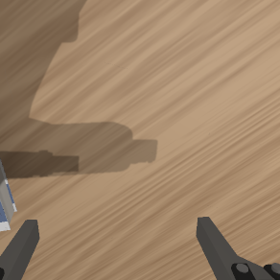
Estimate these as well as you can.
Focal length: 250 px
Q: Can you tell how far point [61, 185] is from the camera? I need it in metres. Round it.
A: 0.23 m
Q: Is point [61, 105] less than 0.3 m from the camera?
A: yes
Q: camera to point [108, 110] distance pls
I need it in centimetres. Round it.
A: 22 cm
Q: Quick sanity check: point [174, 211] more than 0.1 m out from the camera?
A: yes
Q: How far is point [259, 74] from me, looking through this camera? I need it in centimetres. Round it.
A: 23 cm
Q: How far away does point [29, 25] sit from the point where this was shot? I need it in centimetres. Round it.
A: 18 cm
